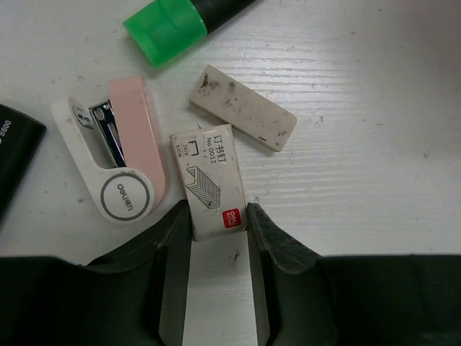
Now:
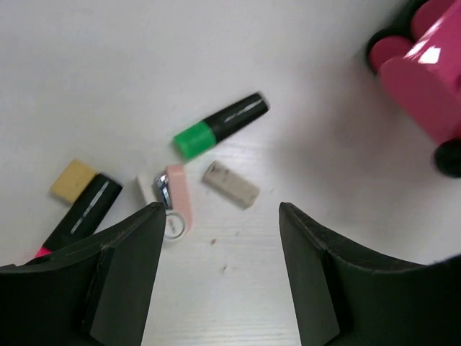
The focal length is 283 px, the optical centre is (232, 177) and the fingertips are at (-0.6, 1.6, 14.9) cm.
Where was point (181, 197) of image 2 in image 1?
[141, 142]
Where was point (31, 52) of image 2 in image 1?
out of view
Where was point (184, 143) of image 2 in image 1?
[144, 35]
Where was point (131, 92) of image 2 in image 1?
out of view
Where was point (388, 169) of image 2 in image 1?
out of view
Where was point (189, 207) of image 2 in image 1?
[162, 158]
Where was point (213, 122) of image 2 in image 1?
out of view
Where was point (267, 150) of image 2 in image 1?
[313, 39]
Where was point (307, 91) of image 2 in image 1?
out of view
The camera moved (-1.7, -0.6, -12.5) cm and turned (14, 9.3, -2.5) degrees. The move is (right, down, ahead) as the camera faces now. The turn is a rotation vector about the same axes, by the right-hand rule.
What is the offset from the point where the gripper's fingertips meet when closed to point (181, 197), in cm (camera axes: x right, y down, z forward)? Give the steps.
Same point in image 1: (141, 142)
Lens distortion: small
Without the rotation = (141, 142) rotated by (-14, -9.3, 2.5) degrees = (87, 206)
Parallax in x = 87 − 181 = -94 px
Pixels from centre = 87 − 232 = -145 px
Depth = (focal length × move right − pixels from centre × move ahead) / parallax = (283 × (-1.7) − (-145) × (-12.5)) / (-94) = (-481.1 − 1812.5) / (-94) = -2293.6 / (-94) = 24.4 cm
Right of the camera = (x − centre x) × depth / focal length = (181 − 232) × 24.4 / 283 = -4.4 cm
Down from the camera = (y − centre y) × depth / focal length = (197 − 177) × 24.4 / 283 = 1.7 cm
From the fingertips = (right, down, depth) − fingertips = (-4.4, 1.7, 24.4) − (-0.6, 1.6, 14.9) = (-3.8, 0.1, 9.5) cm
Is that point where the fingertips would close? no
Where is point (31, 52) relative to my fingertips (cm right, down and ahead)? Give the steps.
Same point in image 1: out of view, so can't triangulate
Depth ≈ 25.2 cm
Right of the camera ≈ -18.2 cm
Down from the camera ≈ -11.3 cm
From the fingertips = (right, down, depth) − fingertips = (-18.2, -11.3, 25.2) − (-0.6, 1.6, 14.9) = (-17.6, -12.9, 10.3) cm
Is that point where the fingertips would close? no
